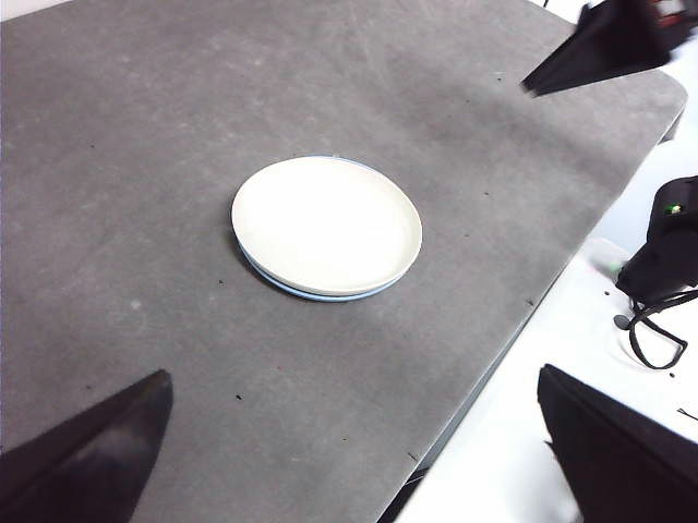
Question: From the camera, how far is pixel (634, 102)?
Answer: Roughly 804 mm.

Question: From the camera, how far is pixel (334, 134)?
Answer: Roughly 656 mm.

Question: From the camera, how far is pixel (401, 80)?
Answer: Roughly 749 mm.

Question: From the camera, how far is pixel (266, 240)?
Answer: Roughly 523 mm.

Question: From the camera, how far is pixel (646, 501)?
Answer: Roughly 82 mm.

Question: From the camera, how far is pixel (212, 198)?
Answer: Roughly 560 mm.

